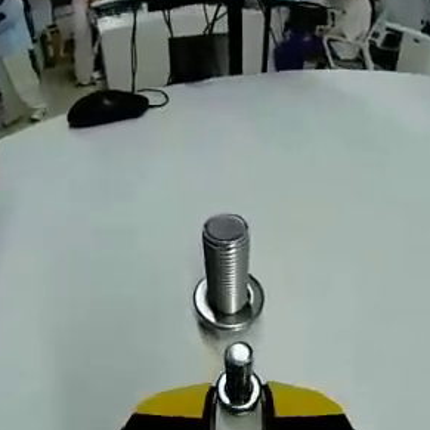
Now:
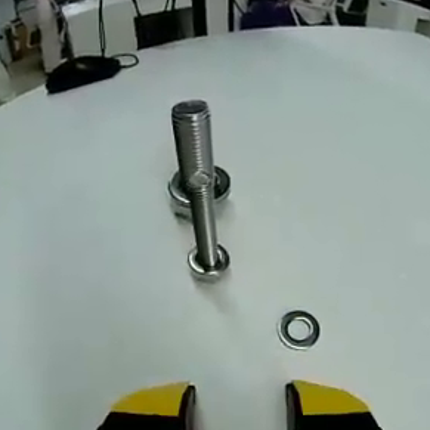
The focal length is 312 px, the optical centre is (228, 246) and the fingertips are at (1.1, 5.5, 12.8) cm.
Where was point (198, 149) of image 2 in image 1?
[233, 273]
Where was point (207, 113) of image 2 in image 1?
[246, 238]
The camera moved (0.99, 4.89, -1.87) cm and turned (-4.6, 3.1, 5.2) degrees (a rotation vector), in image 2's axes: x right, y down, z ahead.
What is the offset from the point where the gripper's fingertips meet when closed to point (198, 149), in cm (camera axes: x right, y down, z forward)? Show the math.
In image 1: (233, 273)
Lens distortion: small
Corrected for the turn = (233, 273) rotated by (4.6, -3.1, -5.2) degrees = (217, 248)
Parallax in y = 248 - 149 = 99 px
Pixels from centre = 248 - 246 = 2 px
Depth = (focal length × move down - pixels from centre × move ahead) / parallax = (312 × 4.89 - 2 × (-1.87)) / 99 = (1525.68 - (-3.74)) / 99 = 1529.42 / 99 = 15.4 cm
Right of the camera ≈ -1.5 cm
Down from the camera ≈ -5.0 cm
Offset = (right, down, depth) - fingertips = (-1.5, -5.0, 15.4) - (1.1, 5.5, 12.8) = (-2.6, -10.5, 2.6) cm
Between the fingers? no
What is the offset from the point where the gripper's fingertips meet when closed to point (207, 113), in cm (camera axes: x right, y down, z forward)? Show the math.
In image 1: (246, 238)
Lens distortion: too large to triangulate
Depth ≈ 13.8 cm
Right of the camera ≈ -1.0 cm
Down from the camera ≈ -6.3 cm
Offset = (right, down, depth) - fingertips = (-1.0, -6.3, 13.8) - (1.1, 5.5, 12.8) = (-2.1, -11.8, 1.0) cm
Between the fingers? no
